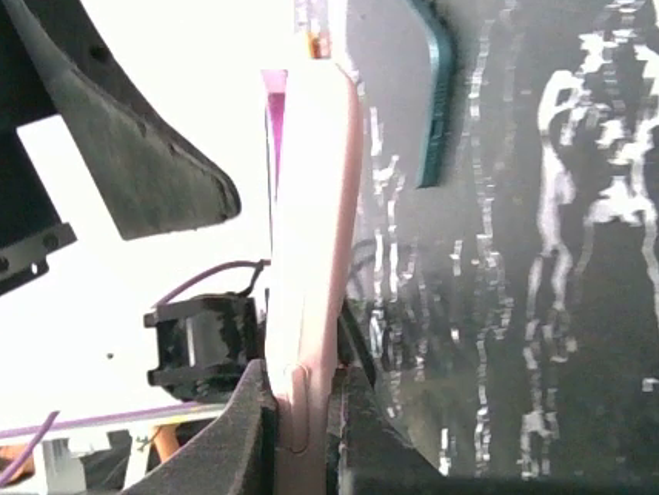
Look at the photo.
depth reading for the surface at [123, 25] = 72 cm
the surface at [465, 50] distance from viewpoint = 25 cm
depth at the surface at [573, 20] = 17 cm
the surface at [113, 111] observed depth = 22 cm
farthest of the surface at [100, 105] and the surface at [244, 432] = the surface at [100, 105]
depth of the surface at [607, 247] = 16 cm
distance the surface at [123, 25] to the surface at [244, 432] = 70 cm
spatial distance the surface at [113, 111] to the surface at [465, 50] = 12 cm
